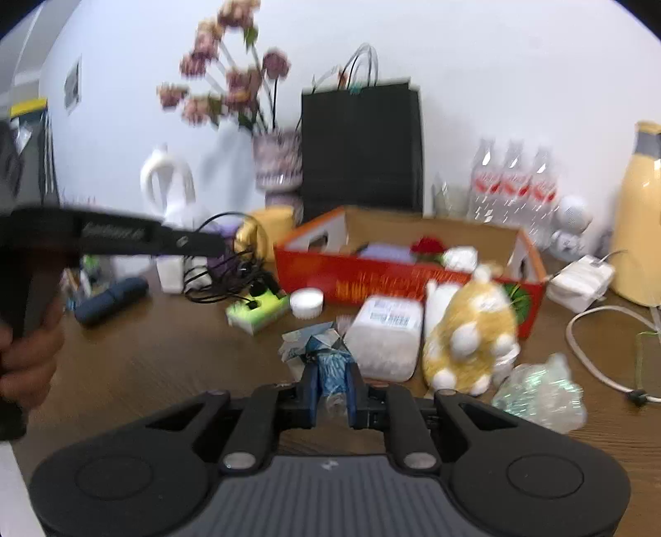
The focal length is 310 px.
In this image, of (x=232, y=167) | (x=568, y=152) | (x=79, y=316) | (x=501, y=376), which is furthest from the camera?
(x=232, y=167)

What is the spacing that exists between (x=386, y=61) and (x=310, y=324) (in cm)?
60.6

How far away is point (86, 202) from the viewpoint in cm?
144.9

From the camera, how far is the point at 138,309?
0.407 m

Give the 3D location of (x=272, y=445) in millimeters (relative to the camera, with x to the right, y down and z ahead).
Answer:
(-14, 34, 64)

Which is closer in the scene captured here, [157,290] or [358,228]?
[157,290]

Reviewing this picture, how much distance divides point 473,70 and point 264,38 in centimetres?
55.5

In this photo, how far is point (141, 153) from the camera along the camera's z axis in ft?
3.332

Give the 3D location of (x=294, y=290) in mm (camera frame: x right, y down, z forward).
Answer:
(-49, -9, 402)

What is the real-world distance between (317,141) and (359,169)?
112mm

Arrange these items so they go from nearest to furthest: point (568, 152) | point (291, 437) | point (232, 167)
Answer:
1. point (291, 437)
2. point (568, 152)
3. point (232, 167)

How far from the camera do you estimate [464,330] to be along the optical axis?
0.184m

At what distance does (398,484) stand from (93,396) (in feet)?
1.108

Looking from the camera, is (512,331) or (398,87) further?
(398,87)

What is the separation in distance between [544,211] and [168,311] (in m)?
0.695

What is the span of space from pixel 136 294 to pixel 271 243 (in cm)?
24.8

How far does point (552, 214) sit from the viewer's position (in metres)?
0.488

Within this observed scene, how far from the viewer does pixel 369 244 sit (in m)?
0.559

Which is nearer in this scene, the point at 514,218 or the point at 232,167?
the point at 514,218

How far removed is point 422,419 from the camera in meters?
0.073

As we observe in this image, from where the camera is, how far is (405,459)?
5.6 centimetres

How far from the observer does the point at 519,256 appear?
405 mm

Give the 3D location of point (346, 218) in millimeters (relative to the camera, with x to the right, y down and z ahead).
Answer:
(27, -148, 559)
